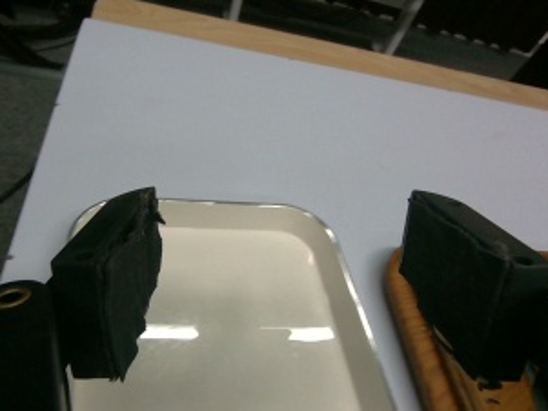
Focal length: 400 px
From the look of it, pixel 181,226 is 232 mm from the camera.
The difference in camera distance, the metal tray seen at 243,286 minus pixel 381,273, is -40 mm.
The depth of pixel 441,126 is 411 mm.
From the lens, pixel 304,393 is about 195 mm away.
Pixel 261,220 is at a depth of 246 mm.
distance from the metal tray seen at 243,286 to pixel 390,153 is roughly 198 mm
